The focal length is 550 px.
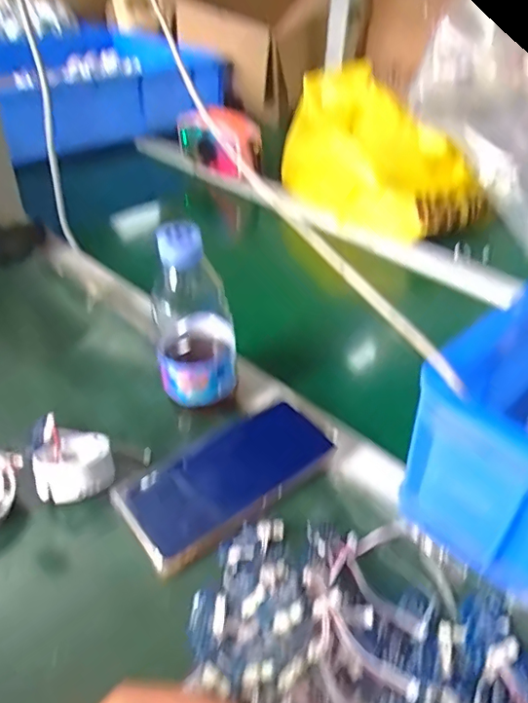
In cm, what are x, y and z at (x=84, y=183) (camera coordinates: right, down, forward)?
(-34.1, -31.9, 105.4)

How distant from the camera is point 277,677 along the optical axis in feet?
0.968

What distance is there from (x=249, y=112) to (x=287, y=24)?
0.724 ft

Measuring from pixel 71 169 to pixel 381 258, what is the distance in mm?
592

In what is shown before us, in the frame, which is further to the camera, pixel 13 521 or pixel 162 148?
pixel 162 148

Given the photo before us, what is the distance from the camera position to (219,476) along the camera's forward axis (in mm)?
465

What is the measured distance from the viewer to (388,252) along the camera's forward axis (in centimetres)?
76.5

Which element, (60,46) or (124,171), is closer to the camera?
(124,171)

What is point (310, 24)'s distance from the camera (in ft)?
3.570

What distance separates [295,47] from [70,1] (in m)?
0.858

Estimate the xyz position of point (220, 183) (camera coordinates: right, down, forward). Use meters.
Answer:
(-0.073, -0.282, 0.930)

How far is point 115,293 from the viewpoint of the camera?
620 millimetres

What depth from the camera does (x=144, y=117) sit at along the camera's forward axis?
113.5 centimetres

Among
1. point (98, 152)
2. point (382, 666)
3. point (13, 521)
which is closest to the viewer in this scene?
point (382, 666)

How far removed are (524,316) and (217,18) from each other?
1.131 metres

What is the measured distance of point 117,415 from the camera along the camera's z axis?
0.480 meters

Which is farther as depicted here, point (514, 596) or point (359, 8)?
point (359, 8)

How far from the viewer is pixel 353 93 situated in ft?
2.709

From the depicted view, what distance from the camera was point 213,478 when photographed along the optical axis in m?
0.464

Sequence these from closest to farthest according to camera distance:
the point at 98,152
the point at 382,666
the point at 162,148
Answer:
the point at 382,666
the point at 98,152
the point at 162,148

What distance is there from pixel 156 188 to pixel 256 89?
32.0 cm

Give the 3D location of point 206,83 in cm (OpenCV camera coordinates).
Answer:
(-11.9, -55.0, 113.7)

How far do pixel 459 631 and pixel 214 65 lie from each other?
1.127 meters
